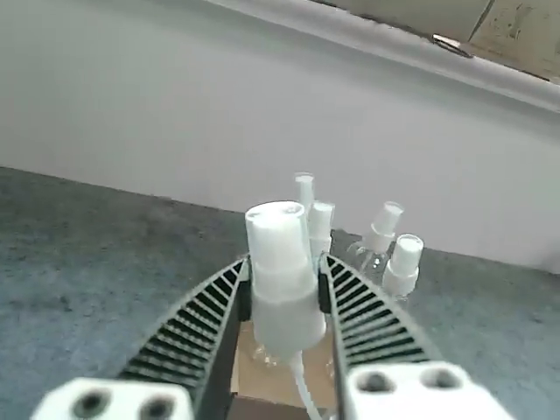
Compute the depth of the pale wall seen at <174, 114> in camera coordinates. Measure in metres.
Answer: Depth: 0.442 metres.
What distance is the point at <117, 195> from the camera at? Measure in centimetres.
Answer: It's about 47.9 centimetres away.
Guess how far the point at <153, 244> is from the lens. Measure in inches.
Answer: Depth: 16.5 inches.
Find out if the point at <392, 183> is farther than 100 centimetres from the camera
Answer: no
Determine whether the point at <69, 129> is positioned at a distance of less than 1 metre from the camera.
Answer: yes
